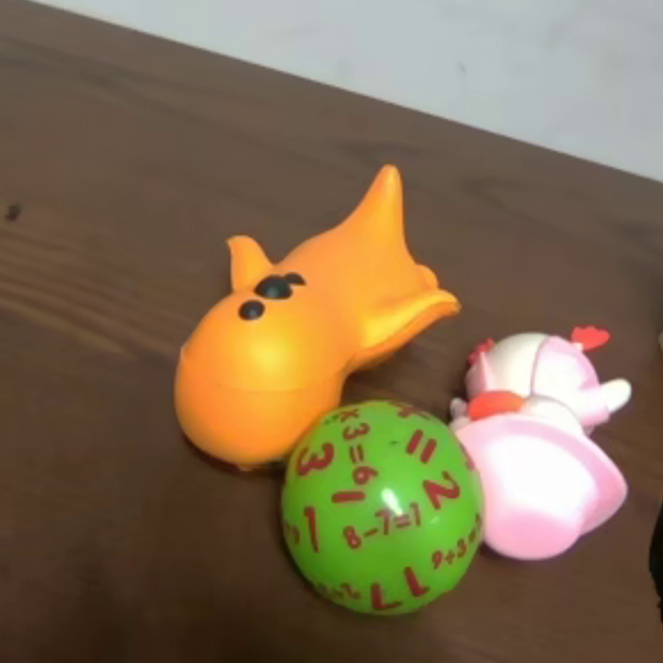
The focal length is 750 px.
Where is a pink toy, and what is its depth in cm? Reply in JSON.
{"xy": [554, 488], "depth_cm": 24.9}
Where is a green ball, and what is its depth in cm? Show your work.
Pixel: (382, 483)
Edge pixels: (381, 401), (381, 613)
Span in pixels = 613 - 401 = 212 px
True span ≈ 6.3 cm
Distance = focal length · true span / span in pixels = 750 · 6.3 / 212 = 22.3 cm
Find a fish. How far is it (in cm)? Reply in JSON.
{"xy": [321, 312], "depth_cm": 26.5}
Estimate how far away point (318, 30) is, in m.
0.582
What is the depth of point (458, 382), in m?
0.351
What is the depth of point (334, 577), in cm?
22.1
